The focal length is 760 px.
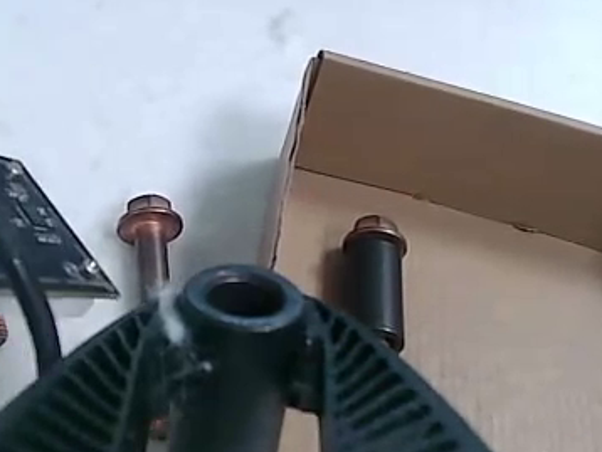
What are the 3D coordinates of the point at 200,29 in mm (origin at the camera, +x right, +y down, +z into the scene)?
(-54, -106, 402)

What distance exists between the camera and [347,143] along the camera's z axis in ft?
1.10

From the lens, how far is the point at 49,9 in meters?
0.38

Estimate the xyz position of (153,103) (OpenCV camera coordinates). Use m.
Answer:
(-0.069, -0.058, 0.352)

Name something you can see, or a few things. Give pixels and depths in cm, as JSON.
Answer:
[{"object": "sleeve", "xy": [231, 387], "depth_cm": 12.1}, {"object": "loose bolt", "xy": [152, 239], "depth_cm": 28.4}]

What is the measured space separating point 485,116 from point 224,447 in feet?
0.73

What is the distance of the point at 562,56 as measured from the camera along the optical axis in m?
0.49

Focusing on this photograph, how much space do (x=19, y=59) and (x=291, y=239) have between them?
0.15 metres

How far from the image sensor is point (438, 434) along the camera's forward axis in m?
0.10

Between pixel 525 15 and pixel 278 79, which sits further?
pixel 525 15

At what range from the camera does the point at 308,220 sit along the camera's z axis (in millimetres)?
330

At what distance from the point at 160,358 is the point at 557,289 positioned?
0.858ft

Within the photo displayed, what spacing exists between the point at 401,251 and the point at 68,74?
0.17 metres

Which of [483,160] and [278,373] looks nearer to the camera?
[278,373]

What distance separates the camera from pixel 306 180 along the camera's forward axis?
344 mm

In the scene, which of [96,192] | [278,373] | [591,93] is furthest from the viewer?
[591,93]

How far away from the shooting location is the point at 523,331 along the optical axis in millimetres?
324

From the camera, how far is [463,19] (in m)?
0.49
